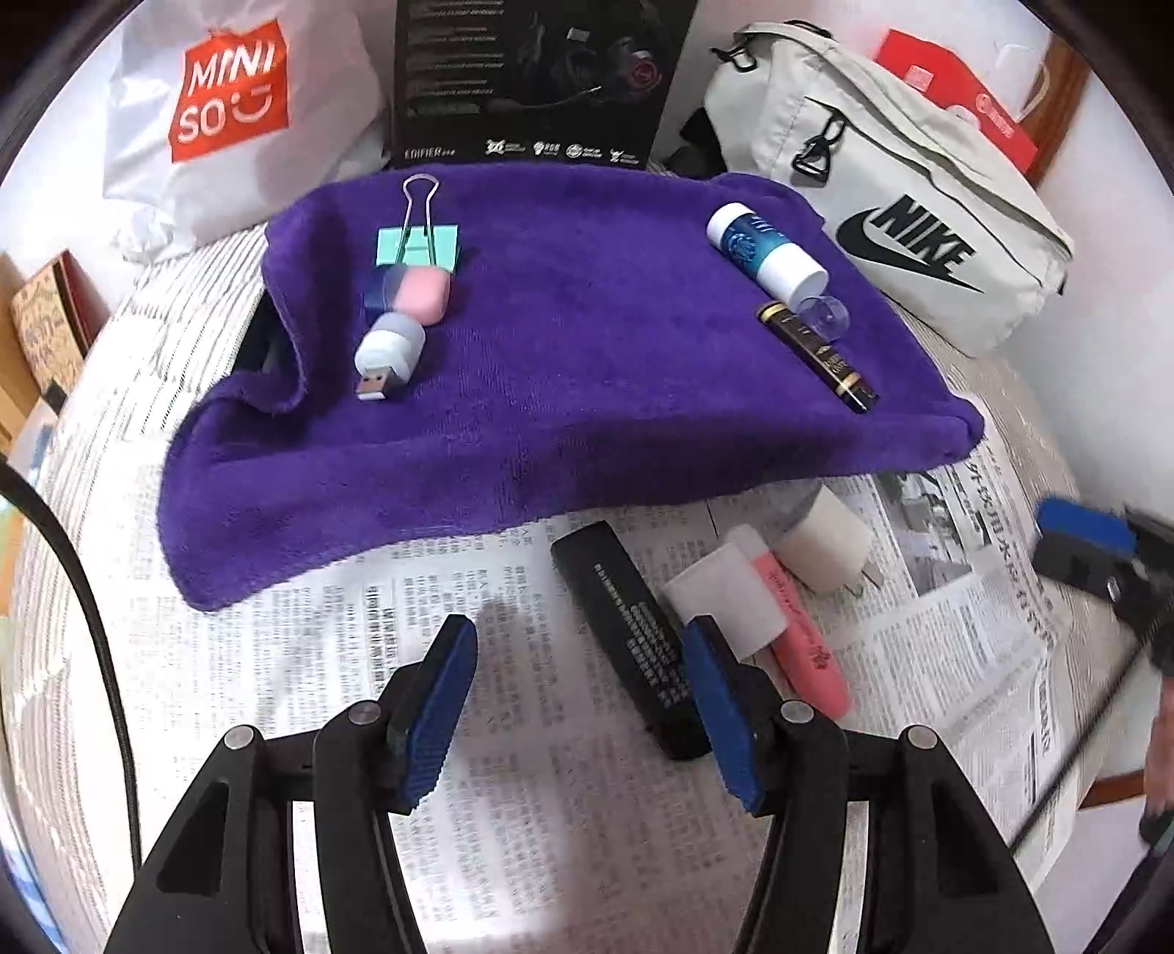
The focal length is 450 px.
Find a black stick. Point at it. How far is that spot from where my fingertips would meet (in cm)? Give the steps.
Where the fingertips would meet: pixel (579, 627), depth ≈ 13.1 cm
Black stick: pixel (632, 631), depth ≈ 12.8 cm
Ahead = object depth - fingertip depth = 12.8 - 13.1 = -0.3 cm
Right of the fingertips ≈ 1.5 cm
Down from the fingertips ≈ 0.1 cm
Total distance = sqrt(ahead^2 + right^2 + down^2) = sqrt((-0.3)^2 + 1.5^2 + 0.1^2) = 1.5 cm
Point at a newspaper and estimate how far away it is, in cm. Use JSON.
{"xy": [412, 602], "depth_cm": 13.2}
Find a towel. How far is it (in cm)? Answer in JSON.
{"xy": [588, 381], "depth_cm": 17.6}
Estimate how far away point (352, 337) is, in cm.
17.0
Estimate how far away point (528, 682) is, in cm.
12.7
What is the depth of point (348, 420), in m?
0.151
